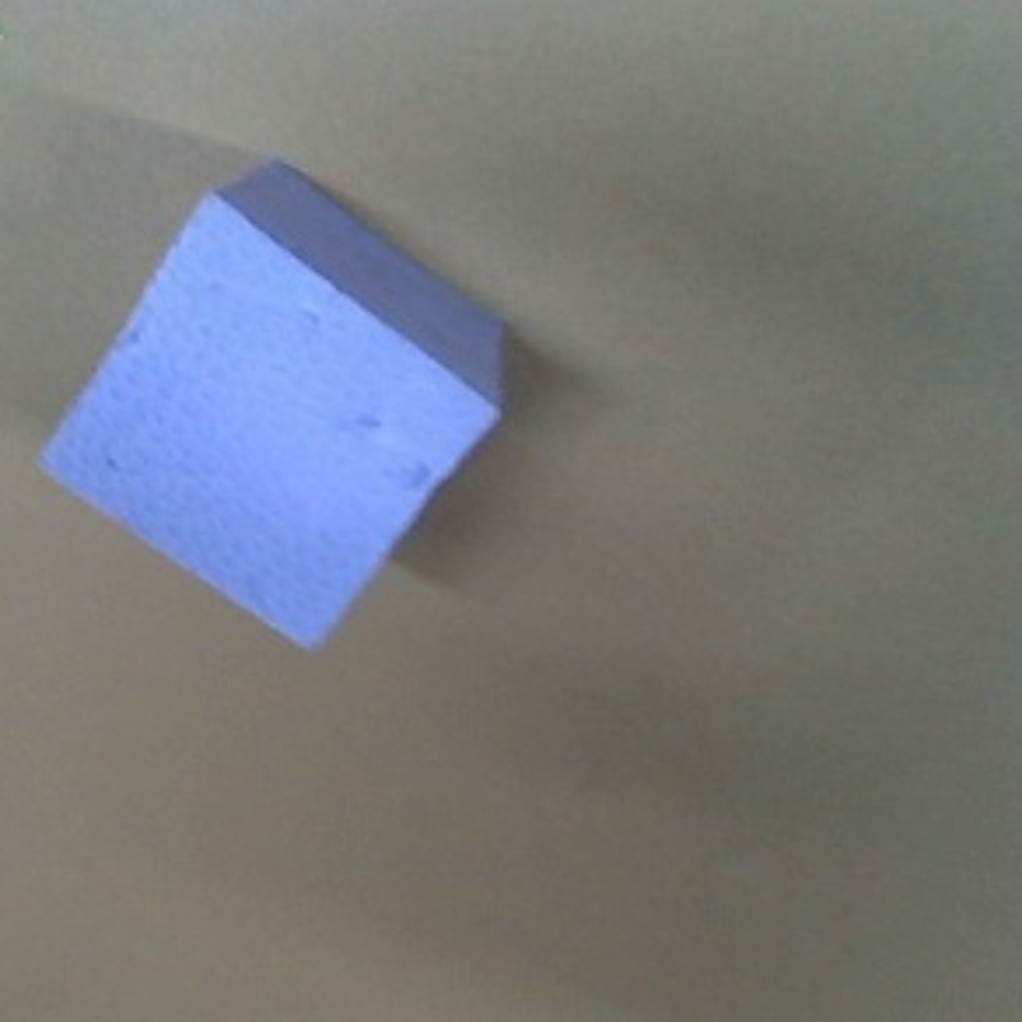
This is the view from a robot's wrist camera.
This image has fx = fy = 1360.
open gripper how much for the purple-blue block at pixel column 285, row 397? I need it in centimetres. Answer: 5.9 cm
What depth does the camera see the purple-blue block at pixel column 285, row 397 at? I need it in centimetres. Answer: 23.3 cm
